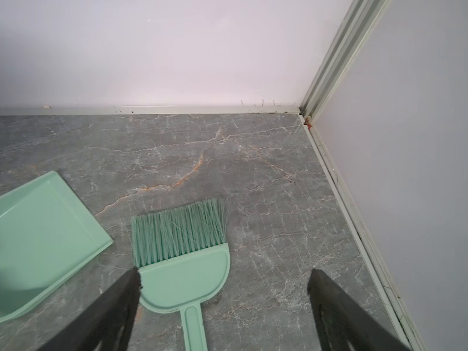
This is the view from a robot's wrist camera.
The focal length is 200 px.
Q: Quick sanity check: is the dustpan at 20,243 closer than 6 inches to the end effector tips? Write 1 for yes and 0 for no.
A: 0
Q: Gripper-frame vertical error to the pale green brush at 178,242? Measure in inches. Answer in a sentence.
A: It's 4.4 inches down in the gripper's frame.
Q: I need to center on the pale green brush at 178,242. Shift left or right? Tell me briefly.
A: The pale green brush at 178,242? left.
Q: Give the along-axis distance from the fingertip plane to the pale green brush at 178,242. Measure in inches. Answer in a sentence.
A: The pale green brush at 178,242 is 5.2 inches ahead.
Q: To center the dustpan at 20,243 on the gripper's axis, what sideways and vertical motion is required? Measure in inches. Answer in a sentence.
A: Move 9.9 inches left and 3.9 inches down.
